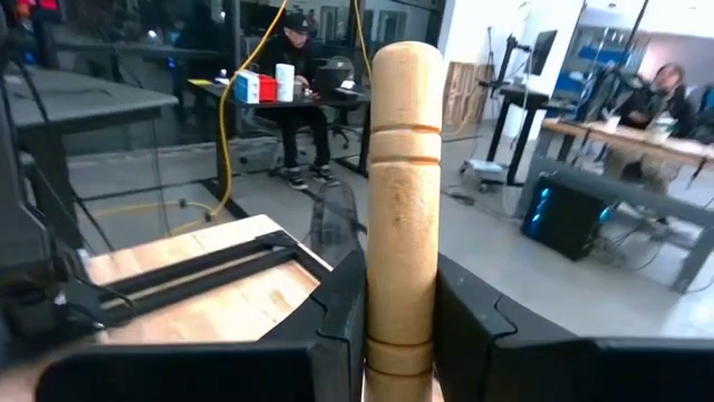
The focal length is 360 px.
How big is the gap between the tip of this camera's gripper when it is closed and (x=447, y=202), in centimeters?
318.3

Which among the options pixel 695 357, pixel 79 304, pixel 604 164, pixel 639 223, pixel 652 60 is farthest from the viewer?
pixel 652 60

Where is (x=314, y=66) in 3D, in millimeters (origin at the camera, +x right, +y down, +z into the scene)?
(-407, -1078, 2863)

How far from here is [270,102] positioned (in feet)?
7.348

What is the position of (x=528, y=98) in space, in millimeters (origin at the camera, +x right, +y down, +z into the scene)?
(1382, -878, 3055)

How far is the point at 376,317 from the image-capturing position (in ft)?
0.278

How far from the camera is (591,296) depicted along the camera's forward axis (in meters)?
2.223

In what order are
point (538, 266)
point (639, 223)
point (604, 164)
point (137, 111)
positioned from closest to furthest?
point (137, 111) → point (538, 266) → point (604, 164) → point (639, 223)

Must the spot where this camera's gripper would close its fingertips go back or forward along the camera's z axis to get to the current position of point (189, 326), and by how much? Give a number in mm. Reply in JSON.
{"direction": "forward", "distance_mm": 399}

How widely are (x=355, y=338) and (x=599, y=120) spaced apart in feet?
10.477

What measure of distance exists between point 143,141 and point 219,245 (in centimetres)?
317.1

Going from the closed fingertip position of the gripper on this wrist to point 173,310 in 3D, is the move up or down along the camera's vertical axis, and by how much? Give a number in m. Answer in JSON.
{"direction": "down", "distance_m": 0.142}

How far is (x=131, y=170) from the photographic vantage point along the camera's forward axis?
290.9 cm

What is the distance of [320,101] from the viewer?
2.581 metres

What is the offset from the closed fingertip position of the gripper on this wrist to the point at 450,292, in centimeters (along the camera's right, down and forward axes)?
(0.8, 0.1, -3.2)

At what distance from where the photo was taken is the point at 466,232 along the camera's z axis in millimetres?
2751

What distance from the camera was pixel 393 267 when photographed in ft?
0.275

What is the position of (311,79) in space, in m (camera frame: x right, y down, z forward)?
(-0.414, -0.946, 2.790)

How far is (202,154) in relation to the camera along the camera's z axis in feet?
11.251

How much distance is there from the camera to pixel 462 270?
0.088 meters

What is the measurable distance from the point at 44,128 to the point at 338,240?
1188mm

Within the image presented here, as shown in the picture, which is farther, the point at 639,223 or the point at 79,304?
the point at 639,223

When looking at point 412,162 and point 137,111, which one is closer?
point 412,162

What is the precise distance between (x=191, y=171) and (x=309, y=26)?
1.541 metres

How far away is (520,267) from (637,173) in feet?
3.658

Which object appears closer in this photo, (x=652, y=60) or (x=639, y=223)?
(x=639, y=223)

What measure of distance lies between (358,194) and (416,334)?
303.7cm
